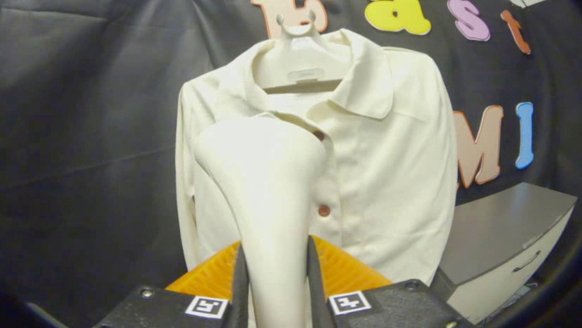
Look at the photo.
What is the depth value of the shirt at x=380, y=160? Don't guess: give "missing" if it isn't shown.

It's about 10.2 inches away.

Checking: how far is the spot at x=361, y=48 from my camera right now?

The camera is 9.8 inches from the spot at x=361, y=48.

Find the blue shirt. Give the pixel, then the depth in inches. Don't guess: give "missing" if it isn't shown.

missing

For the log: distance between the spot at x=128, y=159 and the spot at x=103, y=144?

Somewhere around 2.7 inches.

